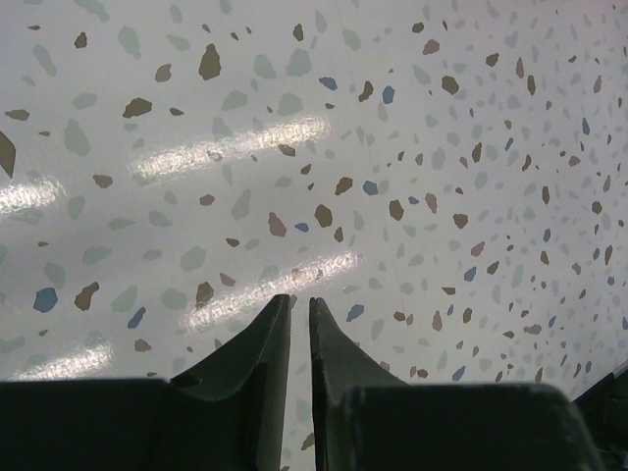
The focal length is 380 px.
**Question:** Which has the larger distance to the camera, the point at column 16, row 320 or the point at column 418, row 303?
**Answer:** The point at column 418, row 303, by depth.

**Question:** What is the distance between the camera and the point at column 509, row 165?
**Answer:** The depth is 0.396 m.

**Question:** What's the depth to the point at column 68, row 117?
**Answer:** About 0.232 m from the camera.

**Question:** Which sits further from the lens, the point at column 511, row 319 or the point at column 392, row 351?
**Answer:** The point at column 511, row 319, it's more distant.

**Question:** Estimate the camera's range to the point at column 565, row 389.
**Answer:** Around 0.470 m.

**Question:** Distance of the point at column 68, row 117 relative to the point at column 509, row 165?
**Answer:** Estimated: 0.388 m.

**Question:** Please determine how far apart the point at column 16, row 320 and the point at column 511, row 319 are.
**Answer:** Looks like 0.439 m.

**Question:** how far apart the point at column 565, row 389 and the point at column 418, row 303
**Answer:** Close to 0.270 m.

